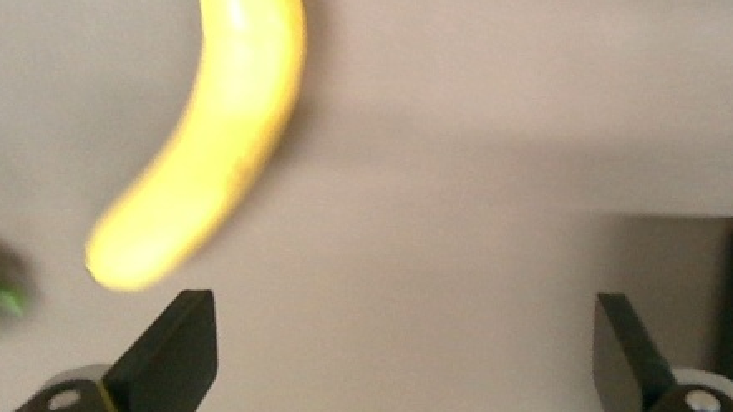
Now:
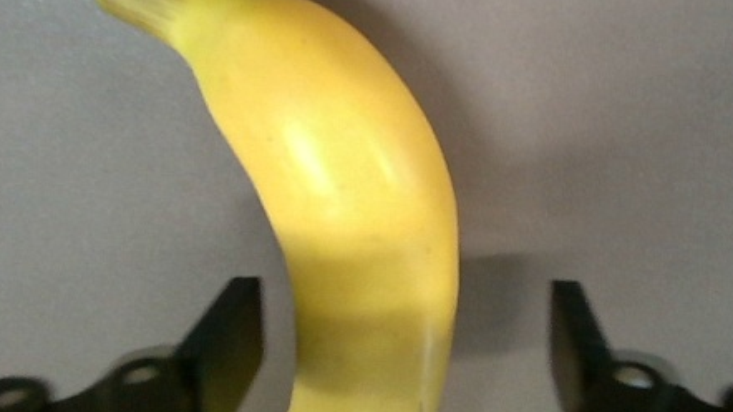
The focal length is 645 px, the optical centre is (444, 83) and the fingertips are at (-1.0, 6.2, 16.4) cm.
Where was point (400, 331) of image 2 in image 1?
[255, 101]
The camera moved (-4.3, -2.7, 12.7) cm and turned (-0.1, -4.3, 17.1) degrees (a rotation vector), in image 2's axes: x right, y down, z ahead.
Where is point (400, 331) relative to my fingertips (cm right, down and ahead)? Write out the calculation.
Match in image 1: (255, 101)
Lens distortion: small
Without the rotation = (255, 101) rotated by (0.1, 4.3, -17.1) degrees = (319, 146)
Parallax in y = 146 - 331 = -185 px
Pixels from centre = 146 - 83 = 63 px
Depth = (focal length * move down - pixels from centre * move ahead) / parallax = (645 * (-2.7) - 63 * 12.7) / (-185) = (-1741.5 - 800.1) / (-185) = -2541.6 / (-185) = 13.7 cm
Right of the camera = (x - centre x) * depth / focal length = (400 - 444) * 13.7 / 645 = -0.9 cm
Down from the camera = (y - centre y) * depth / focal length = (331 - 83) * 13.7 / 645 = 5.3 cm
Offset = (right, down, depth) - fingertips = (-0.9, 5.3, 13.7) - (-1.0, 6.2, 16.4) = (0.1, -0.9, -2.7) cm
Is that point where the fingertips would close? maybe
